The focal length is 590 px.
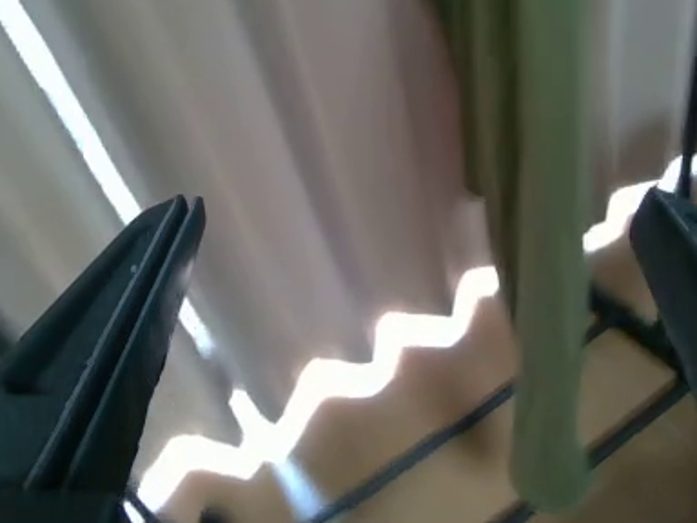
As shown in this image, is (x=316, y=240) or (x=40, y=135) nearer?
(x=40, y=135)

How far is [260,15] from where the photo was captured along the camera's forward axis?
600mm

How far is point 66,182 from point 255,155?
0.196m

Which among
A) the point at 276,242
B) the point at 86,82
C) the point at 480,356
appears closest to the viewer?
the point at 86,82

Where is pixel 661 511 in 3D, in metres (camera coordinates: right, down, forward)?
(0.428, 0.341, 0.804)

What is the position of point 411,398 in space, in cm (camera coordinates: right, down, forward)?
(10.5, 22.6, 99.6)

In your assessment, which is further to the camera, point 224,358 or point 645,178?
point 645,178

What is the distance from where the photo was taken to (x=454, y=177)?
0.850 meters

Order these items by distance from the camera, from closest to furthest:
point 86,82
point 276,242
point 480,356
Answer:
point 86,82, point 276,242, point 480,356

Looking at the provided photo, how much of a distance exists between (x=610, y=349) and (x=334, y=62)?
67.6cm

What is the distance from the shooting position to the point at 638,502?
816 mm

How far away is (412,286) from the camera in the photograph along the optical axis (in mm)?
926

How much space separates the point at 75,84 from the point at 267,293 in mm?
347

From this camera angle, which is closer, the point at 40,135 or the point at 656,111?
the point at 40,135

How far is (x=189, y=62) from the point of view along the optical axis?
0.588m

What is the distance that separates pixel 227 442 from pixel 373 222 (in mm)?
394

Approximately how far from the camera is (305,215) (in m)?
0.754

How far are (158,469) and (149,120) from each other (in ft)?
1.729

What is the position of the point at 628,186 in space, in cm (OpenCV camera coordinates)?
(52.2, -14.2, 107.9)

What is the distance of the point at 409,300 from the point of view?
94.1 cm

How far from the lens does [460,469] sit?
89.5 centimetres

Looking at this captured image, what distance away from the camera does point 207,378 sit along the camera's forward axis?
81.3 cm

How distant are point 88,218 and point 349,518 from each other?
0.555 meters
